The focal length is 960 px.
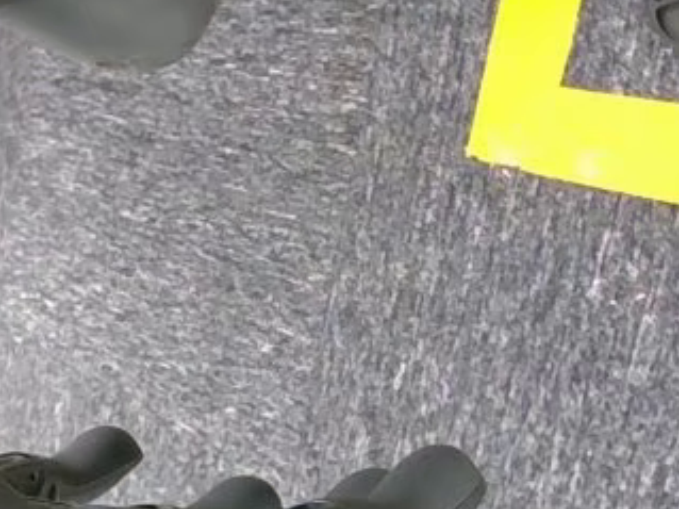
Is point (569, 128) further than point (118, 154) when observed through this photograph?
No

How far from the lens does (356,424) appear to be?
21.30 inches

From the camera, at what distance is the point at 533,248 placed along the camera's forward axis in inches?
18.87

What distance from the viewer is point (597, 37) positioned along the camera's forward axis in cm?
46.3

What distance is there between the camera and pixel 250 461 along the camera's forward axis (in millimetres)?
586

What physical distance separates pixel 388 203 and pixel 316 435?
0.466 ft

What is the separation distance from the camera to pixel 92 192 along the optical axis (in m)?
0.680

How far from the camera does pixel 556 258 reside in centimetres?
47.2

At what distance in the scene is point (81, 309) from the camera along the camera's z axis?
685 millimetres

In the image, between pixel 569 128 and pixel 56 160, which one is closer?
pixel 569 128

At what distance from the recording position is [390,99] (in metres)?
0.530

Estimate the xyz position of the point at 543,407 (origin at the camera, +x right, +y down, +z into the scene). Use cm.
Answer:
(9.8, 7.5, 47.5)

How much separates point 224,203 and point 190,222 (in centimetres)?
3.2

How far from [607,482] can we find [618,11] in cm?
21.7

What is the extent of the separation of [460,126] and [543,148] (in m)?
0.047

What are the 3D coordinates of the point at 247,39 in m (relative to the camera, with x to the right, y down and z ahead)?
(-0.058, -0.133, 0.592)

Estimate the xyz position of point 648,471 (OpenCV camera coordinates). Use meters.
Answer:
(0.137, 0.098, 0.443)

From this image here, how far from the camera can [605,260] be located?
458 millimetres

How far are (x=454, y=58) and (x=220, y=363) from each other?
237 millimetres

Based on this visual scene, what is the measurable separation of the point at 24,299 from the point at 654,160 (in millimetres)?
484
